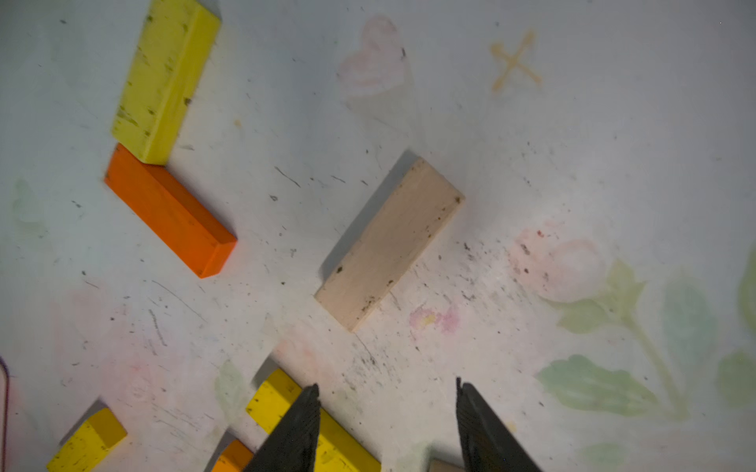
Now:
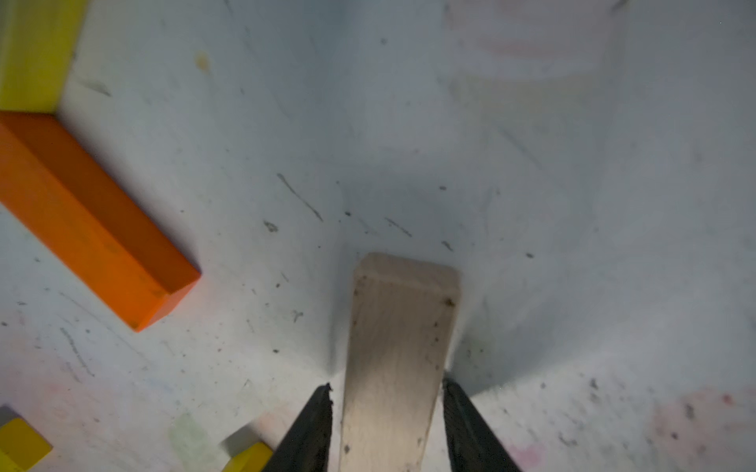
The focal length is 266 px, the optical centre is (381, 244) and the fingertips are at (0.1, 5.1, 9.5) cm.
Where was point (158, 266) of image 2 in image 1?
[214, 230]
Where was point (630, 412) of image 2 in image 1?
[495, 261]
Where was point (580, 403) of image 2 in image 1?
[464, 263]
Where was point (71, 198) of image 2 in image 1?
[174, 199]
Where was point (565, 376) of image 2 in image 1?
[449, 246]
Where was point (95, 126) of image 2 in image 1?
[185, 167]
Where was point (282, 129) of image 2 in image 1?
[276, 144]
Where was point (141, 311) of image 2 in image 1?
[204, 260]
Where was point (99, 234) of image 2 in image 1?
[186, 215]
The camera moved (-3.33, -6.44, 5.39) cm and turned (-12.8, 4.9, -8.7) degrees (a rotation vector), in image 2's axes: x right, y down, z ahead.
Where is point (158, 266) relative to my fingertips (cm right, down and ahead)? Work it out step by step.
Same point in image 1: (214, 230)
Lens distortion: small
With the camera's turn undone = (214, 230) rotated by (12.8, -4.9, 8.7) degrees = (180, 136)
Parallax in y = 136 - 266 = -130 px
Pixels from centre = 136 - 244 = -108 px
Depth = (focal length * move down - pixels from centre * move ahead) / parallax = (266 * (-6.44) - (-108) * 5.39) / (-130) = (-1713.04 - (-582.12)) / (-130) = -1130.92 / (-130) = 8.7 cm
Right of the camera = (x - centre x) * depth / focal length = (158 - 381) * 8.7 / 266 = -7.3 cm
Down from the camera = (y - centre y) * depth / focal length = (266 - 244) * 8.7 / 266 = 0.7 cm
From the fingertips = (right, down, depth) - fingertips = (-7.3, 0.7, 8.7) - (0.1, 5.1, 9.5) = (-7.4, -4.4, -0.8) cm
Would closing now pinch that exact spot? no
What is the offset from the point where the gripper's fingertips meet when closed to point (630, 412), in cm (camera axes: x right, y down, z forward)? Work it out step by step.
Same point in image 1: (495, 261)
Lens distortion: small
With the camera's turn undone = (495, 261) rotated by (12.8, -4.9, 8.7) degrees = (470, 217)
Parallax in y = 217 - 412 = -195 px
Pixels from centre = 217 - 244 = -27 px
Depth = (focal length * move down - pixels from centre * move ahead) / parallax = (266 * (-6.44) - (-27) * 5.39) / (-195) = (-1713.04 - (-145.53)) / (-195) = -1567.51 / (-195) = 8.0 cm
Right of the camera ~ 7.5 cm
Down from the camera ~ 4.7 cm
From the fingertips = (right, down, depth) - fingertips = (7.5, 4.7, 8.0) - (0.1, 5.1, 9.5) = (7.4, -0.4, -1.5) cm
Would closing now pinch that exact spot? no
